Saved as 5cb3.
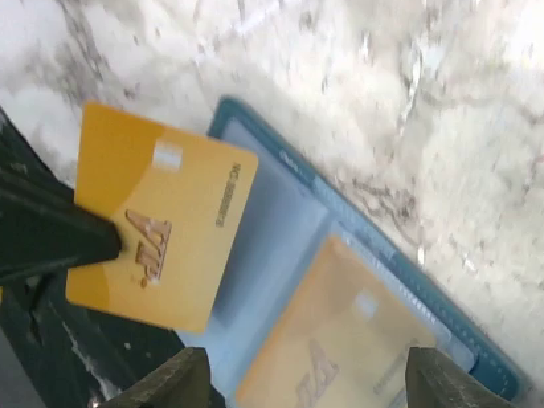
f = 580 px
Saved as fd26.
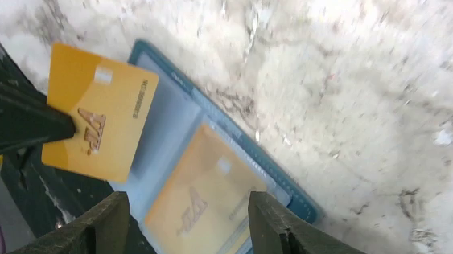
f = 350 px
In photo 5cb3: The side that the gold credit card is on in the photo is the left.
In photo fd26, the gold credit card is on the left.
